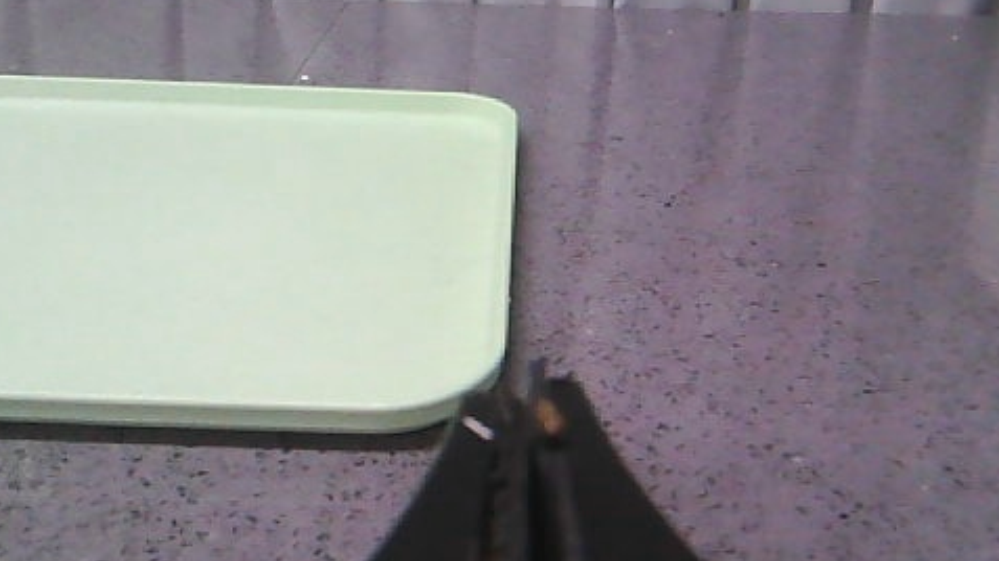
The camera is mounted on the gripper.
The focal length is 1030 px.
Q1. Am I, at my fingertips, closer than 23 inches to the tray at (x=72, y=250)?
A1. yep

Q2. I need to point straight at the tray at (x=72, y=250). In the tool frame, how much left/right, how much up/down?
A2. left by 6.2 inches, then down by 3.1 inches

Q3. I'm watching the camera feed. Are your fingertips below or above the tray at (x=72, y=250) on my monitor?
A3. below

